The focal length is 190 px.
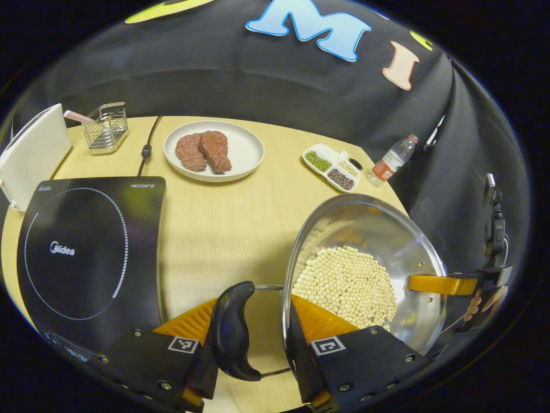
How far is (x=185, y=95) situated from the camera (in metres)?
0.40

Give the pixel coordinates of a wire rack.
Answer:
(106,125)

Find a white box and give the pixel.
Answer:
(34, 152)

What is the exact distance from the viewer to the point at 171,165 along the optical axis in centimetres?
31.3

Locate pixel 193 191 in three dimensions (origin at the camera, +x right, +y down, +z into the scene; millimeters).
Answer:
(-142, -30, 296)

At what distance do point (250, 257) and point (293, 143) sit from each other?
0.41m

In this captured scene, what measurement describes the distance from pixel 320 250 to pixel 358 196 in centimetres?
9.0

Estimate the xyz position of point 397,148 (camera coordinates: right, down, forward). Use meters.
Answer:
(0.391, -0.206, 0.453)

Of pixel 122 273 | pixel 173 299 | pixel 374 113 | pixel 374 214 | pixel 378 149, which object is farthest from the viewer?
pixel 378 149

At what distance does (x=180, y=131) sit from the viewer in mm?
353

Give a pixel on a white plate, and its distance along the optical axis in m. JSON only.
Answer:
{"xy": [249, 148], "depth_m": 0.411}

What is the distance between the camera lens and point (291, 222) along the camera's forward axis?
0.33m

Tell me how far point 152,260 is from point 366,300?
0.27 meters

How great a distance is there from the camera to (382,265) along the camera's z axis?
0.24 meters

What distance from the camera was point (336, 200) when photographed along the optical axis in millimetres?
187

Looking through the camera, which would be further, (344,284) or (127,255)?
(344,284)

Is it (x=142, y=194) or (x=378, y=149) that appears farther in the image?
(x=378, y=149)

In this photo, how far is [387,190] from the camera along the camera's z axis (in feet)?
1.84

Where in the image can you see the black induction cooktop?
(86, 252)

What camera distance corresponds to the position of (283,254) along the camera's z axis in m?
0.28

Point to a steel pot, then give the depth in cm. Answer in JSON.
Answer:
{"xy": [395, 240], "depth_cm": 23.8}

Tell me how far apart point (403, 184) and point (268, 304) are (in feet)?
3.13
